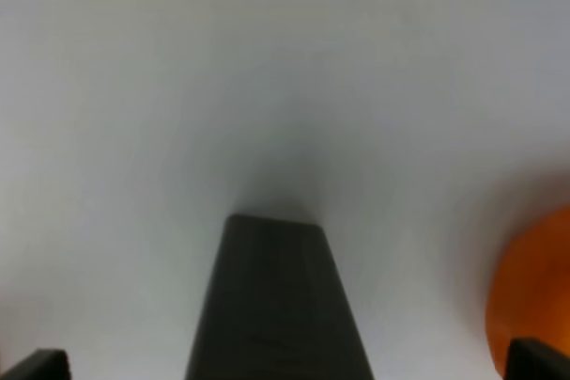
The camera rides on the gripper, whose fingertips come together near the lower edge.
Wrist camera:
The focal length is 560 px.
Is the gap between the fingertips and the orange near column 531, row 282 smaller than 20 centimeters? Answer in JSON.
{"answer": true}
